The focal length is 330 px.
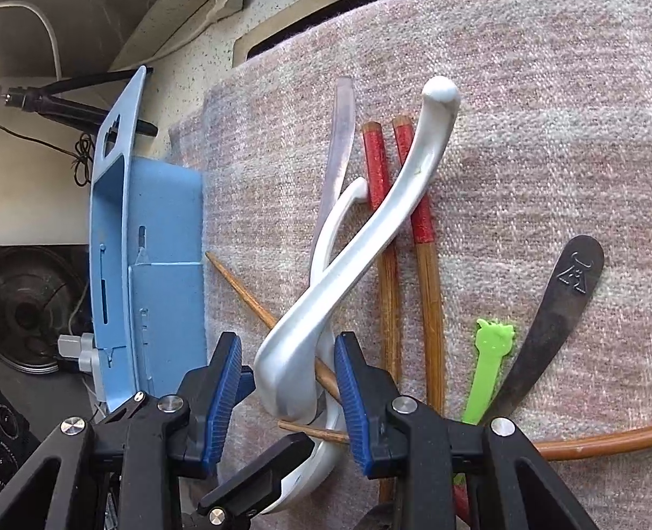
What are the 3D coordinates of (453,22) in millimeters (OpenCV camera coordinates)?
(51, -89, 93)

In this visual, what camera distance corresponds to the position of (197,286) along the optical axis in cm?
22.2

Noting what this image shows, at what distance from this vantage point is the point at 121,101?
7.97 inches

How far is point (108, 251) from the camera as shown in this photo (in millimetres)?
302

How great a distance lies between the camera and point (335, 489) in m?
0.147

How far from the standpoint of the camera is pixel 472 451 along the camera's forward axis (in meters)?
0.069

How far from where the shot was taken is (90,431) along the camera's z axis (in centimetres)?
5.9

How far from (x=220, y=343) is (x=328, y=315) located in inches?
1.51

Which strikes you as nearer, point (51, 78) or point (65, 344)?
point (51, 78)

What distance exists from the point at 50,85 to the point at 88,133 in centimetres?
9.1

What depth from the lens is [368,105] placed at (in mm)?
124

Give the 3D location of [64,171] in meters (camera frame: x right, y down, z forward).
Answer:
(-0.398, -0.144, 0.379)

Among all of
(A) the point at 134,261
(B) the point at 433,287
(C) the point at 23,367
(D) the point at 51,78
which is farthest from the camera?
(C) the point at 23,367

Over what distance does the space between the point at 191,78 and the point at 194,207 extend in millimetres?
172

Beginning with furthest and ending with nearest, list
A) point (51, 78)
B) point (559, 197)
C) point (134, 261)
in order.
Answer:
point (51, 78) → point (134, 261) → point (559, 197)

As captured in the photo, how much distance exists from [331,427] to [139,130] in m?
0.383

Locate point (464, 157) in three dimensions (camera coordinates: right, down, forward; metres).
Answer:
(0.048, -0.035, 0.101)

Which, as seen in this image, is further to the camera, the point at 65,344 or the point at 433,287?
the point at 65,344

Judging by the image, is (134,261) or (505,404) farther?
(134,261)

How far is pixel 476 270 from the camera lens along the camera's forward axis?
10.3 cm

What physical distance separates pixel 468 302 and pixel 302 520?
0.554 ft

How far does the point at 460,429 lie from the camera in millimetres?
78

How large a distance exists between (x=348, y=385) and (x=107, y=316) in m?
0.322
